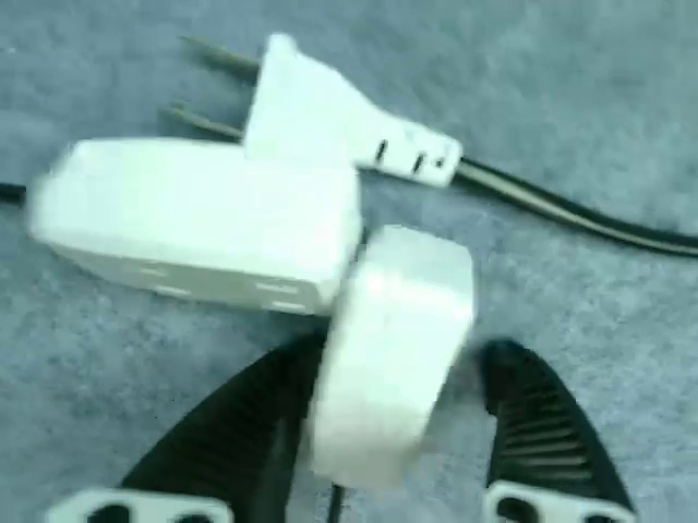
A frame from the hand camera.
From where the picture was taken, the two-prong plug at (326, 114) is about 97 millimetres away.
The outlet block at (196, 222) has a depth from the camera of 93 millimetres.
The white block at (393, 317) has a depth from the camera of 99 millimetres.
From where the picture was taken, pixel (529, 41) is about 102 millimetres away.
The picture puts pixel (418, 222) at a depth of 118 millimetres.
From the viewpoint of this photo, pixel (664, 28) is 99 millimetres away.
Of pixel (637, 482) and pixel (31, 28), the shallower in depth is pixel (31, 28).
